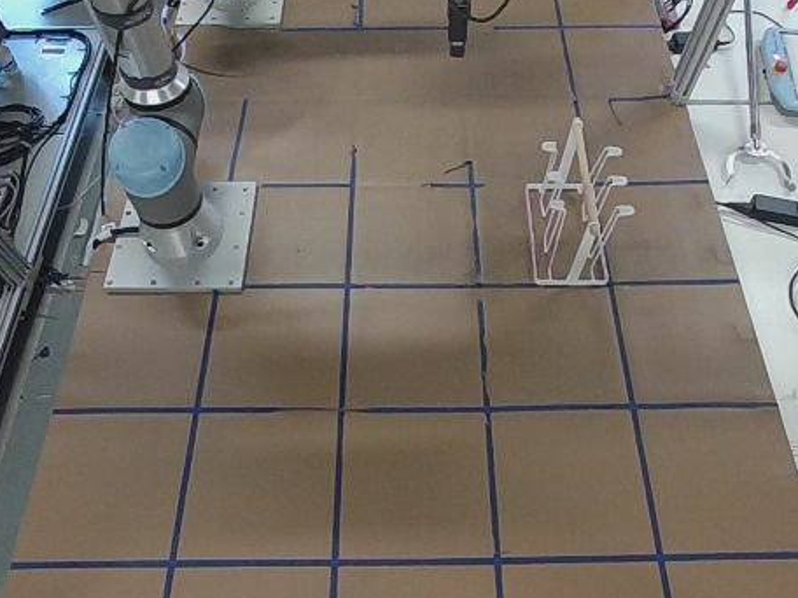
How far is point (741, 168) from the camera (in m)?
1.41
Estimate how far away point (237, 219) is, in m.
1.24
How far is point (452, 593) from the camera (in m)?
0.92
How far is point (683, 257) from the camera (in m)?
1.20
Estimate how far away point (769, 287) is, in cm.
125.9
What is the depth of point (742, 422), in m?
1.04
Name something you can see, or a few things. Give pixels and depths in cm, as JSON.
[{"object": "black power adapter brick", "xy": [777, 208], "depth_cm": 133.8}, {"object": "aluminium frame post", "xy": [713, 13], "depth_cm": 121.9}]
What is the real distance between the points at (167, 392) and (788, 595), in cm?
99.2
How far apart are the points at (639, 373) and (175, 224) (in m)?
0.84
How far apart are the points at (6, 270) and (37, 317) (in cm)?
20.2
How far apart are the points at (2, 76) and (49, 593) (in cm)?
222.7
